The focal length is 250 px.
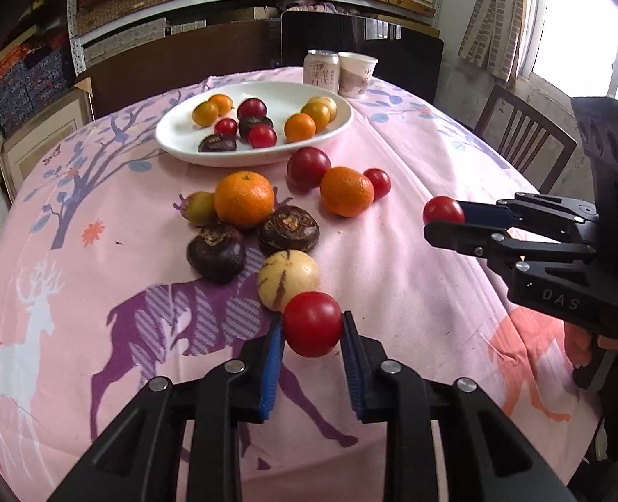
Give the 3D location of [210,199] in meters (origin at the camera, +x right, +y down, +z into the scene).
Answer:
(-0.078, -0.041, 0.187)

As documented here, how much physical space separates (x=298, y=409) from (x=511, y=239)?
150mm

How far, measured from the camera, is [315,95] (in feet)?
1.120

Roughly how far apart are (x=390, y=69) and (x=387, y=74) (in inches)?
1.23

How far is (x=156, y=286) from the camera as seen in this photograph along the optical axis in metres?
0.162

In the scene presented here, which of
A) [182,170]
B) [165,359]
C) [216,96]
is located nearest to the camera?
[165,359]

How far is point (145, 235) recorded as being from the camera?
0.188 meters

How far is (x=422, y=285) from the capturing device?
0.177 metres

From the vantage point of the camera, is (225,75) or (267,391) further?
(225,75)

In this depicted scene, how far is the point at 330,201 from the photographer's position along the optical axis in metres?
0.195

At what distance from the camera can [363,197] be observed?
191 mm

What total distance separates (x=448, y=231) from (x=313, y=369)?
114 millimetres

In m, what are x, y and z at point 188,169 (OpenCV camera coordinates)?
(-0.131, -0.089, 0.243)

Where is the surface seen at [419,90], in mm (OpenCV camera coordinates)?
(650, -956, 1170)

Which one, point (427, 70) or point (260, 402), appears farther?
point (427, 70)

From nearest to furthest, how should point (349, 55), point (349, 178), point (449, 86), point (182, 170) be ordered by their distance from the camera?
point (349, 178) < point (182, 170) < point (349, 55) < point (449, 86)

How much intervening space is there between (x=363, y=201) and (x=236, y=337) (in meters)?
0.136

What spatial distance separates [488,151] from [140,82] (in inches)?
47.82

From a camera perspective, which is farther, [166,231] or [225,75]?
[225,75]

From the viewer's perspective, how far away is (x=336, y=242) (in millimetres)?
197

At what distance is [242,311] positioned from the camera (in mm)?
158

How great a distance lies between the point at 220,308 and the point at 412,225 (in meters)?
0.173

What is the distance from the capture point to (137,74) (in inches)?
26.55
